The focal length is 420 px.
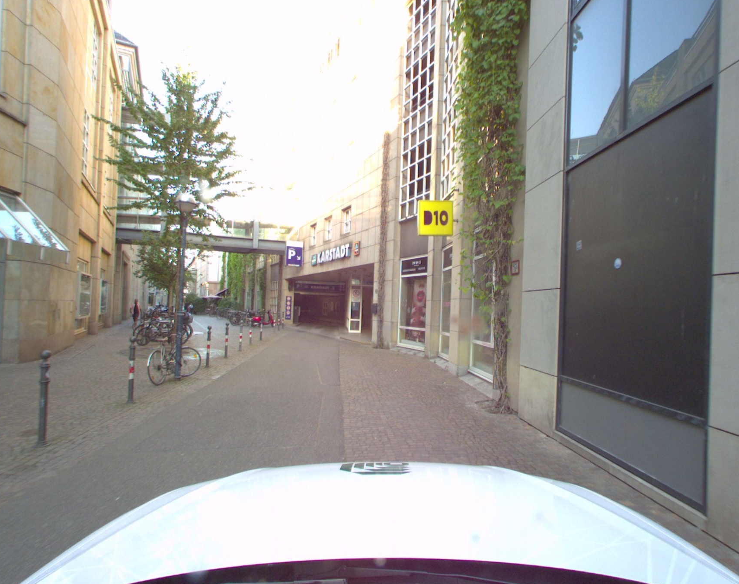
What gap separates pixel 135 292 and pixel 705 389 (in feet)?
157

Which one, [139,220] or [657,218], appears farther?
[139,220]

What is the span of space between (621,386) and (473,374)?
531 cm

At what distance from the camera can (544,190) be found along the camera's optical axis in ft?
17.3

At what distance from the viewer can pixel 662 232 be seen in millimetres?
3341

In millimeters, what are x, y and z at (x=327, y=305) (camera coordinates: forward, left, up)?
(35564, 3474, -1138)

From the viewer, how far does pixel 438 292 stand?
41.1 feet

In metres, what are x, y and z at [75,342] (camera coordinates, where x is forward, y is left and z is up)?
(14.34, 10.07, -1.74)

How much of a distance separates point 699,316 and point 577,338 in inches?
63.6

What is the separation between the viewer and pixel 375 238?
1655 centimetres

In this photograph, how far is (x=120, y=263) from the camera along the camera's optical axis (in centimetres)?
2670

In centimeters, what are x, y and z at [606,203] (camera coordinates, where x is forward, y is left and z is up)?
(408, -230, 84)

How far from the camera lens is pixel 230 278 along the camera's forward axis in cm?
5266

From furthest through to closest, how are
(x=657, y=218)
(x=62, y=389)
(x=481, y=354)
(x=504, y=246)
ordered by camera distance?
(x=481, y=354)
(x=62, y=389)
(x=504, y=246)
(x=657, y=218)

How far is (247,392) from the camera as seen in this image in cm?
759

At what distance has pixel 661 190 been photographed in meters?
3.35

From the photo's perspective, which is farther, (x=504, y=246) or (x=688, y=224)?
(x=504, y=246)

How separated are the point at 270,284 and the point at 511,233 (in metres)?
29.6

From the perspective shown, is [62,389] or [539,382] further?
[62,389]

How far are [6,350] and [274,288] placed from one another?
2345 centimetres

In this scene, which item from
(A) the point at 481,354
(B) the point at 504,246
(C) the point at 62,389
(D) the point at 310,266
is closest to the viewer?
(B) the point at 504,246

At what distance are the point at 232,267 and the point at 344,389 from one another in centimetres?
4335

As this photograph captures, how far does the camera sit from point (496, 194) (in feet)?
21.8
